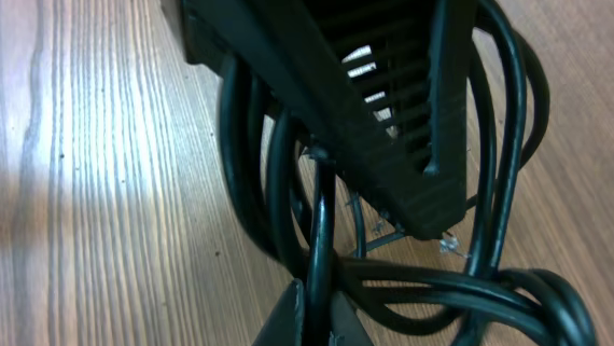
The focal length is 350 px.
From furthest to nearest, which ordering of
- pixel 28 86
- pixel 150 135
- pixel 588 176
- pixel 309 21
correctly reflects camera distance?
pixel 28 86, pixel 150 135, pixel 588 176, pixel 309 21

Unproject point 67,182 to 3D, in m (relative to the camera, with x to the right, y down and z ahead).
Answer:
(-0.202, 0.008, 0.297)

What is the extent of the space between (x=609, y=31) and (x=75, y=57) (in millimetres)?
466

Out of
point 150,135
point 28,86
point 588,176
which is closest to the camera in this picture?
point 588,176

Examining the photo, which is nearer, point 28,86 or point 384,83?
point 384,83

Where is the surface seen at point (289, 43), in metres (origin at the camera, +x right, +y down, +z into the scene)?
(-0.003, -0.022, 0.061)

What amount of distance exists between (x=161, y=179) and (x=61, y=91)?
0.448 ft

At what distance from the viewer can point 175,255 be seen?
0.269m

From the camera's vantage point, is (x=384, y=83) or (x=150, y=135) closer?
(x=384, y=83)

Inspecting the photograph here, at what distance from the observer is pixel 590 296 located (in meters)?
0.229

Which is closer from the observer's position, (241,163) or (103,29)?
(241,163)

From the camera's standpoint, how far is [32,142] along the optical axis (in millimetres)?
311

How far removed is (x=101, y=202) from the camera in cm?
28.8

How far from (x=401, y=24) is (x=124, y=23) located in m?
0.345

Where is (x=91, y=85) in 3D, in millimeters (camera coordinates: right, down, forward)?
(-196, -79, 320)

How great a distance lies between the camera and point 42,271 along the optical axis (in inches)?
10.99

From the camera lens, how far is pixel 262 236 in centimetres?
9.1

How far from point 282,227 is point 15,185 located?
12.81 inches

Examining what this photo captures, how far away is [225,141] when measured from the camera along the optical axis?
8.2 cm

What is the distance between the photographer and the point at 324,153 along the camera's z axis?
8.1cm

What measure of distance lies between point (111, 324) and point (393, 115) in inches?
10.96

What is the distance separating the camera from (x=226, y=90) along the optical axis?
0.258 feet
